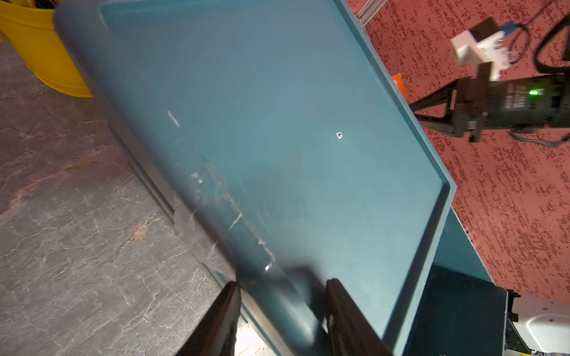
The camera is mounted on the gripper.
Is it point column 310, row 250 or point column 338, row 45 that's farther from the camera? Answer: Point column 338, row 45.
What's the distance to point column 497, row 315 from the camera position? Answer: Approximately 197 millimeters.
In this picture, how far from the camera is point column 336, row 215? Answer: Approximately 114 millimeters.
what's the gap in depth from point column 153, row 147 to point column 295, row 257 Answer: Approximately 21 millimeters.
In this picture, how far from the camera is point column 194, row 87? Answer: Approximately 91 millimeters.
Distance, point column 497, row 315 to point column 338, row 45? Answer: Approximately 284 millimeters.
